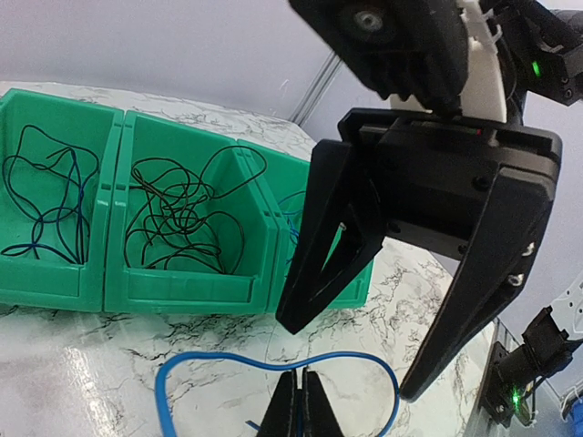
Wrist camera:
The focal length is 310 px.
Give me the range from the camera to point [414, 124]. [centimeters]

Roughly 11.8 cm from the viewpoint.

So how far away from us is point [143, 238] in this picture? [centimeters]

24.8 cm, roughly.

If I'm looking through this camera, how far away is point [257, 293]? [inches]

About 8.8 in.

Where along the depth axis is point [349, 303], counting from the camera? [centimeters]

Close to 28.9 cm.

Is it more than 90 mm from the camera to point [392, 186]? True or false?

true

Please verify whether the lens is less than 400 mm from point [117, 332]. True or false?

true

